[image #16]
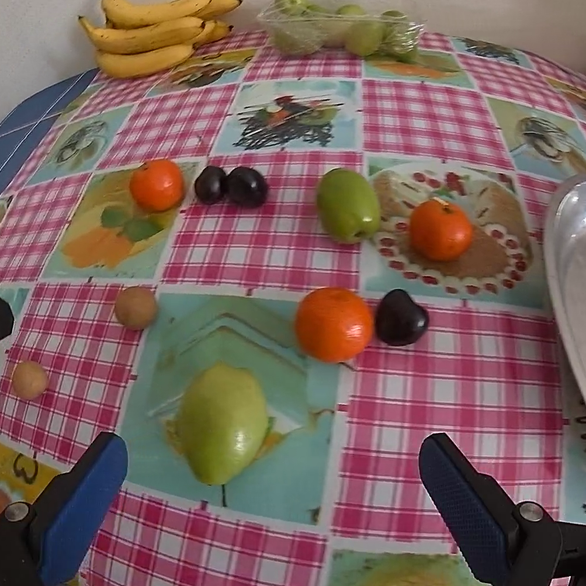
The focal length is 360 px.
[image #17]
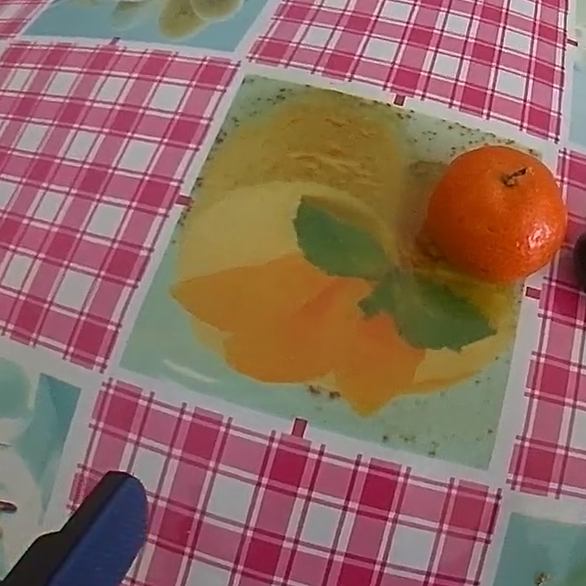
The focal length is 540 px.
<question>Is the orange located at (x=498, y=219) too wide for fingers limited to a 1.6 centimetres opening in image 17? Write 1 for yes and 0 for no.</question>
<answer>1</answer>
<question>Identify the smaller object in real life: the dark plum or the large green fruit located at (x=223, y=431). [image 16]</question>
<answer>The dark plum</answer>
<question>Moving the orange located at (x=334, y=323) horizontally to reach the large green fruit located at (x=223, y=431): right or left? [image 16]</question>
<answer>Left</answer>
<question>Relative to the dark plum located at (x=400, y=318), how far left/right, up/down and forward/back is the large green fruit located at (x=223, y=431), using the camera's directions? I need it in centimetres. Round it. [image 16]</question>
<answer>8 centimetres left, 5 centimetres down, 2 centimetres back</answer>
